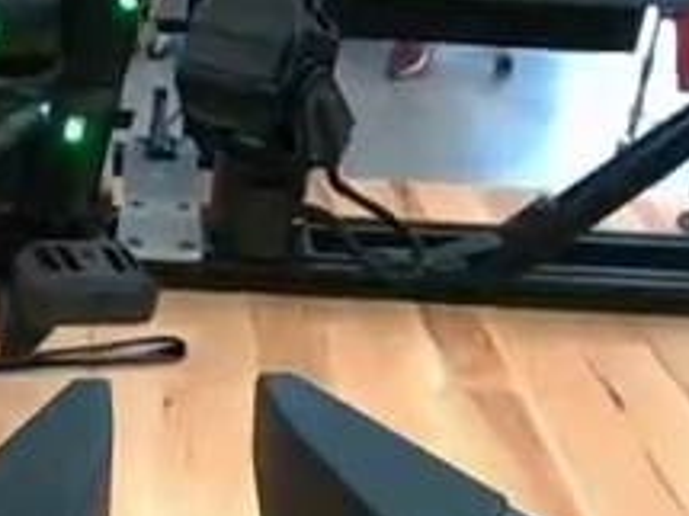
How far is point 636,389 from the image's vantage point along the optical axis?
1.971 feet

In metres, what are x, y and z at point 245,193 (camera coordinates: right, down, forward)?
(-0.059, -0.037, 0.607)

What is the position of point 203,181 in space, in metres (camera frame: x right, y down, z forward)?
(-0.095, -0.051, 0.692)

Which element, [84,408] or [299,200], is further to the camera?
[299,200]

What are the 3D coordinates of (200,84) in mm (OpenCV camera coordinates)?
(-80, -95, 567)

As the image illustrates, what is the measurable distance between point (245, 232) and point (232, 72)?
10.4cm

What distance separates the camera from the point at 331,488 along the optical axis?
8.5cm

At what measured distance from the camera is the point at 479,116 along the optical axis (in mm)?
3321

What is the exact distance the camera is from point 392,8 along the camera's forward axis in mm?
881

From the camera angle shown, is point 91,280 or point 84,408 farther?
point 91,280

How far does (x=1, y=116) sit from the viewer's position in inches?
15.40

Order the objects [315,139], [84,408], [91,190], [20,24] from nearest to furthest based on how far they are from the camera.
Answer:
[84,408] < [20,24] < [91,190] < [315,139]

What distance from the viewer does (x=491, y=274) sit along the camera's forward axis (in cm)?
65.6

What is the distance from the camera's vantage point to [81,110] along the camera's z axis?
0.424 meters

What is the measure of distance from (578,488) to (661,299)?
7.98 inches

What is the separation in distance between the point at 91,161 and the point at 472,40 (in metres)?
0.550

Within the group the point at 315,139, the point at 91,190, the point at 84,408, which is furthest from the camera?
the point at 315,139

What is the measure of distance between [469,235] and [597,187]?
8.0cm

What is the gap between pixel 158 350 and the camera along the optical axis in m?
0.555

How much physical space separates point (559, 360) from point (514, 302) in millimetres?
59

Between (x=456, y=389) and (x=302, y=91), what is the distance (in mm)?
177

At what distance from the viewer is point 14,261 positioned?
1.362 ft
